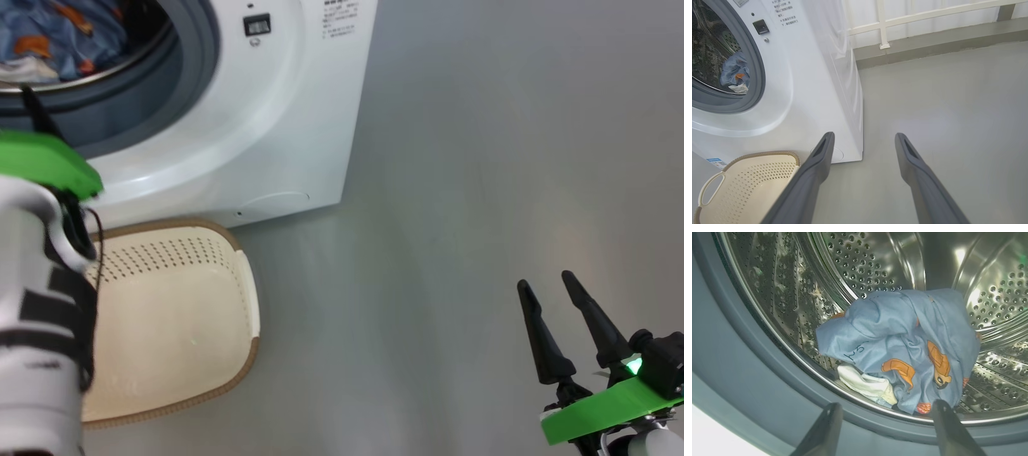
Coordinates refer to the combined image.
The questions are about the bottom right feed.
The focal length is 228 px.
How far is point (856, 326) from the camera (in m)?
0.196
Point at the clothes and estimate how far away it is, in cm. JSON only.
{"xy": [898, 344], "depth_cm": 20.1}
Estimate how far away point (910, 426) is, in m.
0.208
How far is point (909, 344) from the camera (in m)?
0.202
